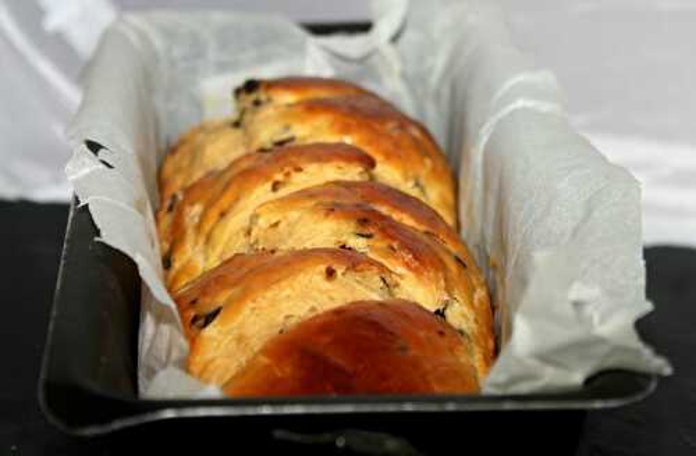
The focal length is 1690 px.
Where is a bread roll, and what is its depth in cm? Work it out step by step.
Pixel: (320, 248)
Edges: (195, 128), (471, 392)
Size in the image = √((471 - 195)² + (392 - 128)²) = 382 px
Real size ≈ 10.5 cm
Depth = focal length · real size / size in the image = 1690 · 10.5 / 382 = 46.5 cm
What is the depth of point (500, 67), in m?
0.576
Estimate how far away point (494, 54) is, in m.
0.590
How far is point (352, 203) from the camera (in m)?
0.474
